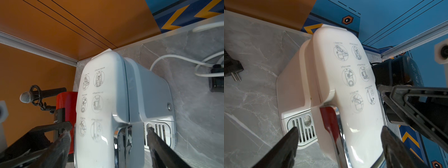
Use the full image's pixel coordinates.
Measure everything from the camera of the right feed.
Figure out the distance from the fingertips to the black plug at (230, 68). Around 273 millimeters, I'd say.
